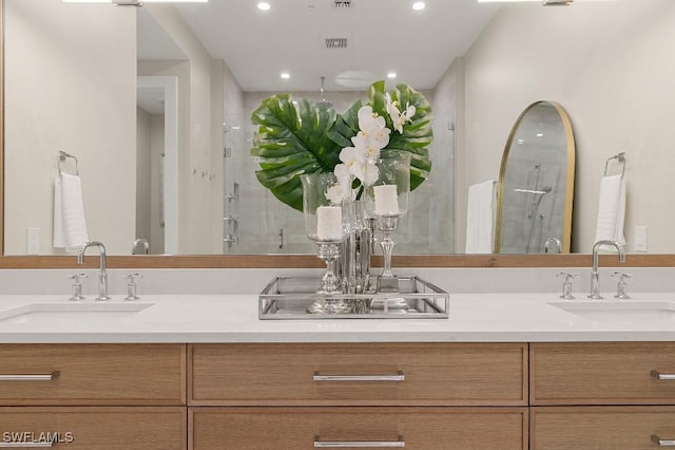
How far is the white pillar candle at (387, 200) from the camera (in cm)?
143.3
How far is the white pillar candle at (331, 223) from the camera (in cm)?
139.3
